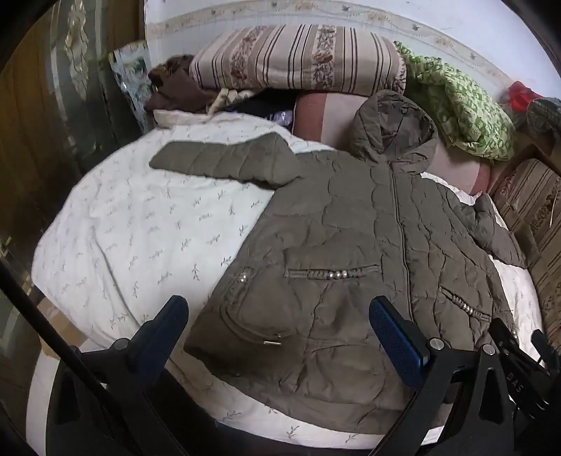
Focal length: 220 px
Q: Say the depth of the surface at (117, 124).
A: About 77.7 cm.
